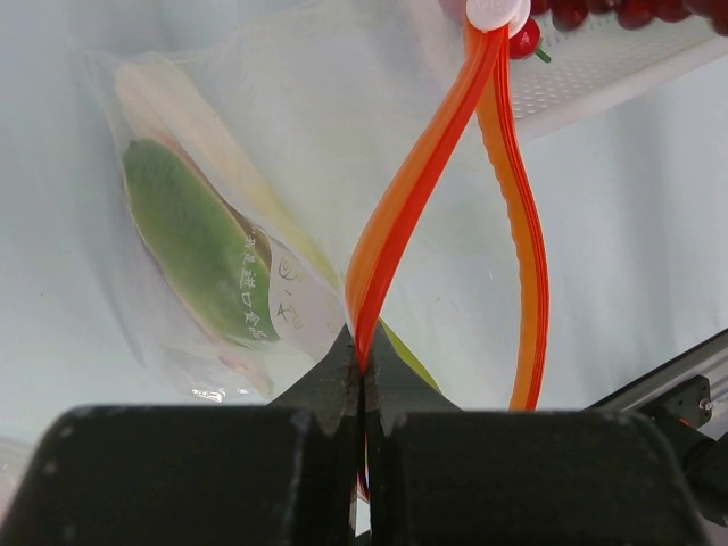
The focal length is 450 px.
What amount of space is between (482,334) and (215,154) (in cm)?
28.3

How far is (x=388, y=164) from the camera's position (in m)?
0.359

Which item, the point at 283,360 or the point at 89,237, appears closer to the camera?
the point at 89,237

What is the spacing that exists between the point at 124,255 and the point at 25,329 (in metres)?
0.081

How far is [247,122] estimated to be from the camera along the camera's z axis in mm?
319

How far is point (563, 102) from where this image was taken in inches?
11.47

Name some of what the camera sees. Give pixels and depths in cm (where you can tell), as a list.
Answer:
- red-orange zipper strip [393, 217]
- white label [298, 305]
- green-and-white scallion [188, 239]: 30.6 cm

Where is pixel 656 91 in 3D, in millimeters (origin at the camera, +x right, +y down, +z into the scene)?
(283, -170, 430)

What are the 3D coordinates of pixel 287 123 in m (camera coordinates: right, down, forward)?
(-0.057, -0.106, 0.328)

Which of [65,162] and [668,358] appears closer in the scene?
[65,162]

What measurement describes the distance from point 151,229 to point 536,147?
32.3 centimetres

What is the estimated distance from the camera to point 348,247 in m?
0.361

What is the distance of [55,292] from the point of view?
0.303 m

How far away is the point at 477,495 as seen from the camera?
3.1cm

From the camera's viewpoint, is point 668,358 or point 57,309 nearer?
point 57,309

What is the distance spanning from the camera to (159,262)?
1.027ft

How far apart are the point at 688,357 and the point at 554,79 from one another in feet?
1.342

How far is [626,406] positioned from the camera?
20.31 inches
